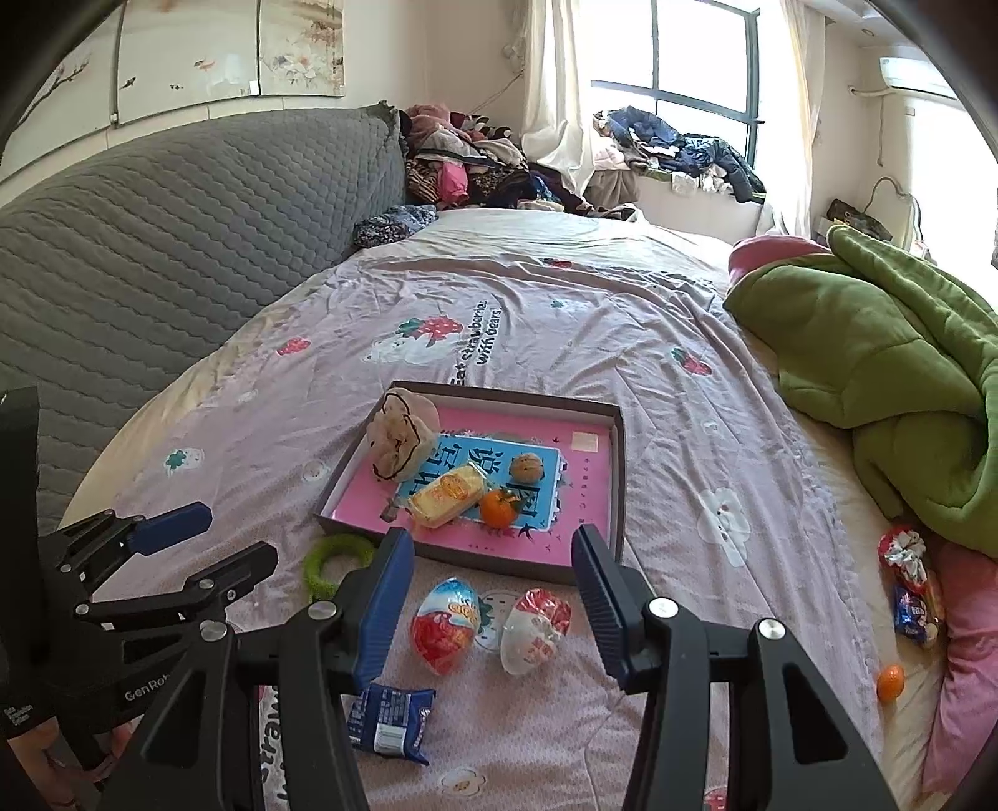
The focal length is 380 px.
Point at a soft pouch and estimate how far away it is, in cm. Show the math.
Position in the image: (400, 437)
Edge pixels: (379, 478), (423, 396)
Apparent size = sqrt((423 - 379)^2 + (478 - 396)^2) = 93 px
Real size: about 10.5 cm
Distance = focal length * real size / apparent size = 380 * 10.5 / 93 = 42.9 cm
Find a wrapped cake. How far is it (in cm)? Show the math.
Position in the image: (446, 496)
Edge pixels: (413, 519), (484, 474)
Apparent size = sqrt((484 - 413)^2 + (519 - 474)^2) = 84 px
Real size: about 8.4 cm
Distance = focal length * real size / apparent size = 380 * 8.4 / 84 = 38.0 cm
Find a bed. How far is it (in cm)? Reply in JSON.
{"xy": [562, 325], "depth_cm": 64.1}
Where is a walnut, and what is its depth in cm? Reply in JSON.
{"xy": [526, 468], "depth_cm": 39.3}
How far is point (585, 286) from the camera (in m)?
0.76
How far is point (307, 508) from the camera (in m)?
0.38
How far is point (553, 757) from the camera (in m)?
0.21
